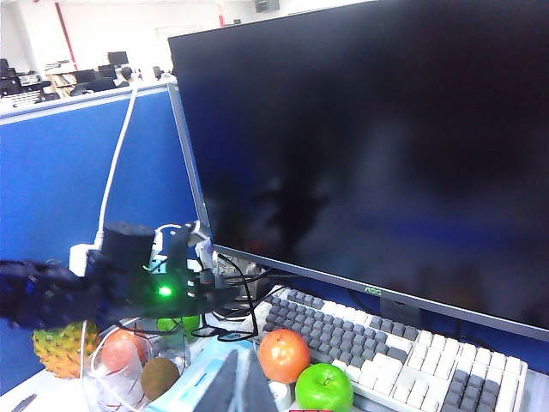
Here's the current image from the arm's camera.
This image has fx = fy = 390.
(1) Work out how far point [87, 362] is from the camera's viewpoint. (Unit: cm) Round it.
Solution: 65 cm
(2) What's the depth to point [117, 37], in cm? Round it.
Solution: 654 cm
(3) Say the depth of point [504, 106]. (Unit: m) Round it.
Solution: 0.35 m
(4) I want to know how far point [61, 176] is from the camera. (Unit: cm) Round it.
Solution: 70 cm
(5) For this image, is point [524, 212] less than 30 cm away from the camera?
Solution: no
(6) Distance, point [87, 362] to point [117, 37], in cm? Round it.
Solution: 706 cm
